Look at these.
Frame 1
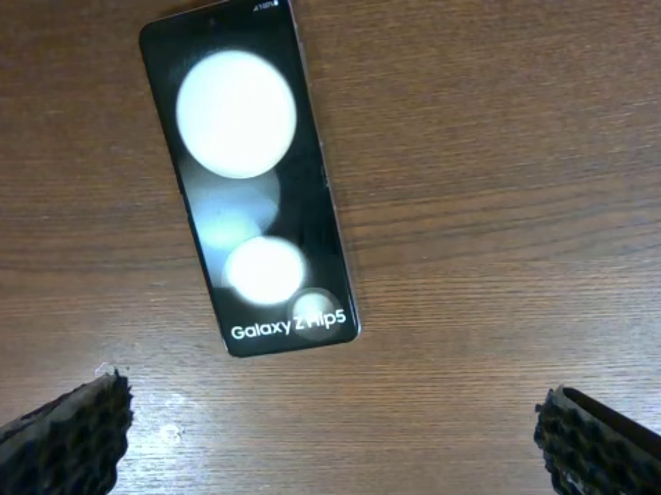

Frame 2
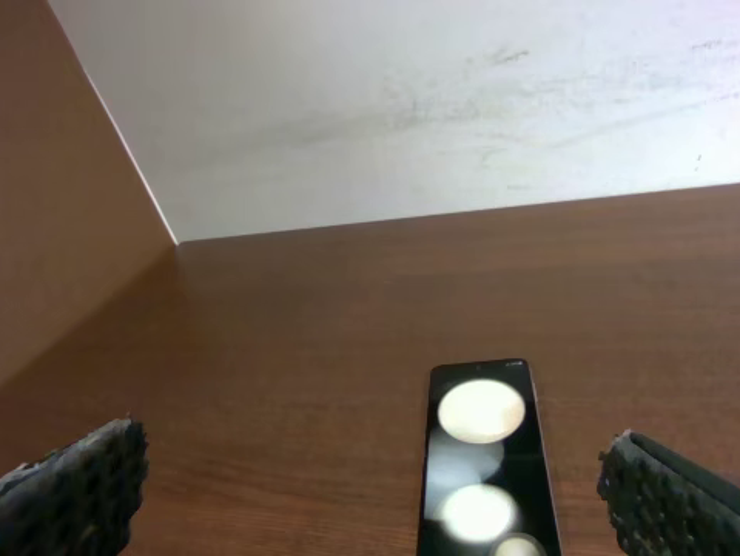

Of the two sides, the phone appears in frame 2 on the right.
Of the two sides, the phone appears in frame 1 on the left.
